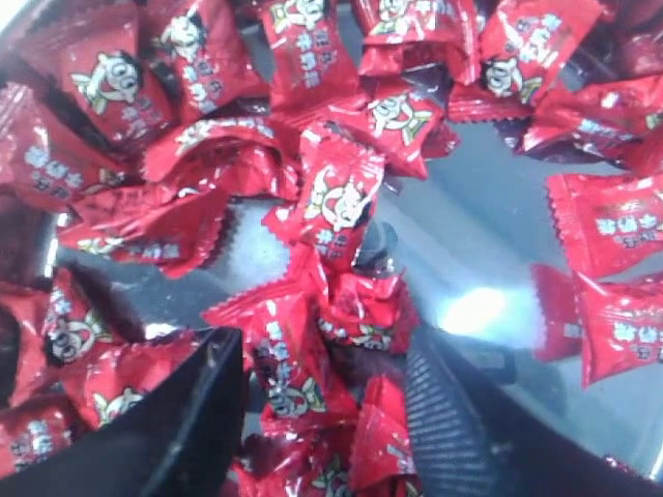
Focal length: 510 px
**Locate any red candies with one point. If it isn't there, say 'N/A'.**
337,202

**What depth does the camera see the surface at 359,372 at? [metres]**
Estimated at 0.142 meters.

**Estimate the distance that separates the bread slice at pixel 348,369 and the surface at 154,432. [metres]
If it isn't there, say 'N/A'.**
N/A

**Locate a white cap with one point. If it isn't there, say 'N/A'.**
N/A

